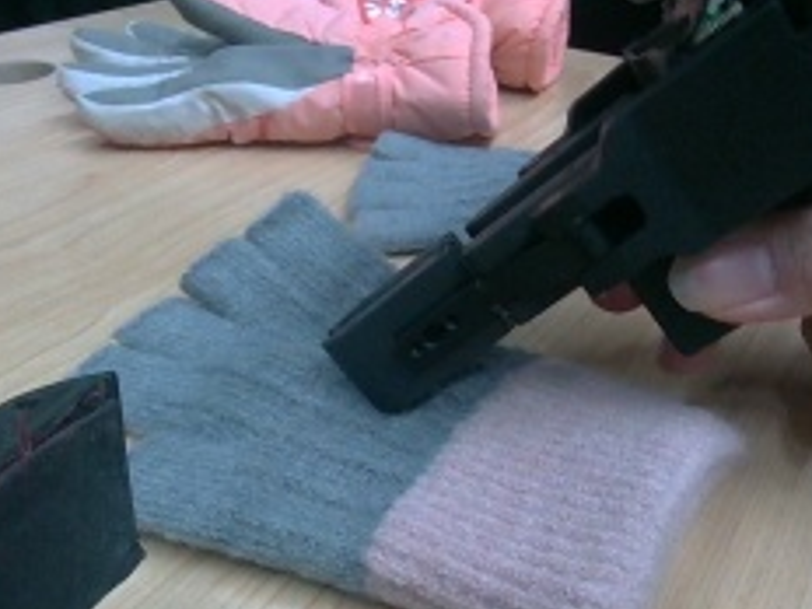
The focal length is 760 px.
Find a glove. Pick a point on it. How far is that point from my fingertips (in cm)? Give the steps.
Where the fingertips would meet: pixel (481, 432), depth ≈ 11.4 cm
Glove: pixel (295, 75), depth ≈ 33.3 cm
Forward = object depth - fingertip depth = 33.3 - 11.4 = 21.9 cm
Right of the fingertips ≈ -6.3 cm
Down from the fingertips ≈ -14.3 cm
Distance = √(forward² + right² + down²) = √(21.9² + (-6.3)² + (-14.3)²) = 26.9 cm
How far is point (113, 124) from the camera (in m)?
0.330
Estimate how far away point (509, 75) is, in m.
0.406
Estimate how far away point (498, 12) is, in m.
0.388
